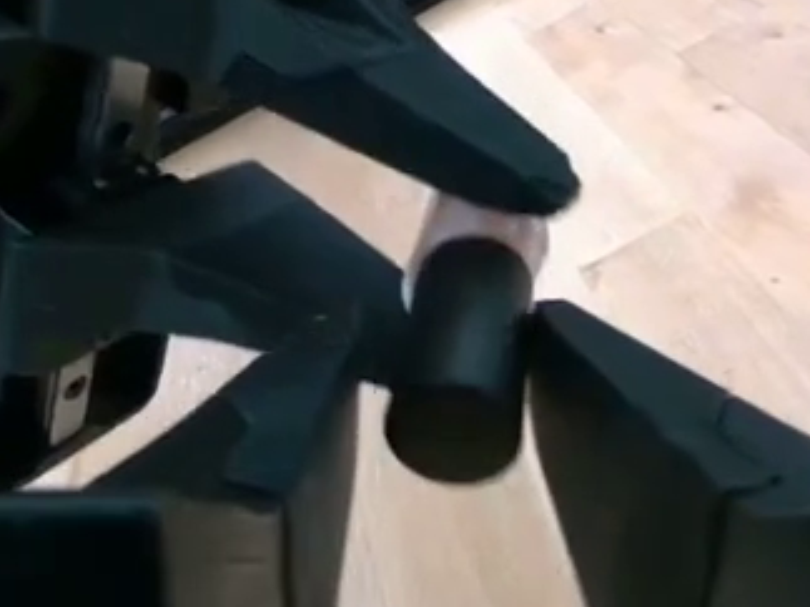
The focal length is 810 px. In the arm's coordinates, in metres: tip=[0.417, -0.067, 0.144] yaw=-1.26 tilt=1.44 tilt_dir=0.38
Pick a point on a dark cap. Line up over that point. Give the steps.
Dark cap: at (457, 347)
Going straight down, the gripper lands at: (438, 326)
Gap right in the image: about 0.005 m
Gap up in the image: about -0.014 m
Image right, in the arm's axes = (cos(yaw), sin(yaw)) = (cos(-1.26), sin(-1.26)) = (0.306, -0.952)
Image up, in the arm's axes = (-sin(yaw), cos(yaw)) = (0.952, 0.306)
Move = gap right * image right + gap up * image up = 0.005 * (0.306, -0.952) + (-0.014) * (0.952, 0.306) = (-0.012, -0.009) m
Target = tip + move = (0.417, -0.067) + (-0.012, -0.009) = (0.405, -0.076) m
Length of the move = sqrt((-0.012)^2 + (-0.009)^2) = 0.015 m
Lined up before the move (within 0.02 m)? 0.015 < 0.02, so yes
